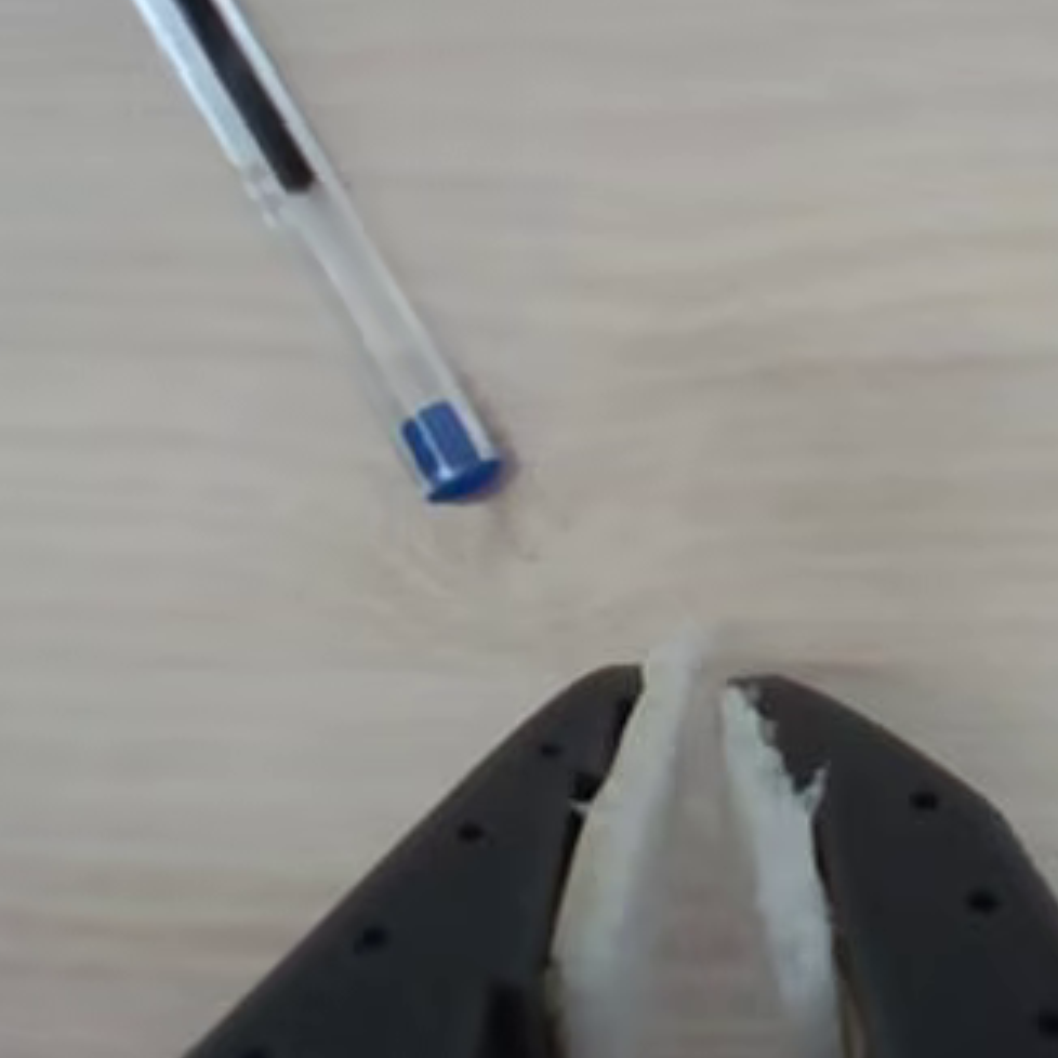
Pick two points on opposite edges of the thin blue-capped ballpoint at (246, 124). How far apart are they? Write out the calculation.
Actual size ≈ 1.0 cm
Opposite edges: (219, 141), (292, 98)
Apparent size = √((292 − 219)² + (141 − 98)²) = 85 px
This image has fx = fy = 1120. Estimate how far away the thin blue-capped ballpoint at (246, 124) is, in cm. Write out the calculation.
Distance = focal length × actual size ÷ apparent size = 1120 × 1.0 ÷ 85 = 13.2 cm
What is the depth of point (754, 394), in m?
0.128
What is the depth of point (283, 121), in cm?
13.4
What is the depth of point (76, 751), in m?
0.133
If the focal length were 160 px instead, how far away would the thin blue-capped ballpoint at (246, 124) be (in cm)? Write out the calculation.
Distance = focal length × actual size ÷ apparent size = 160 × 1.0 ÷ 85 = 1.9 cm
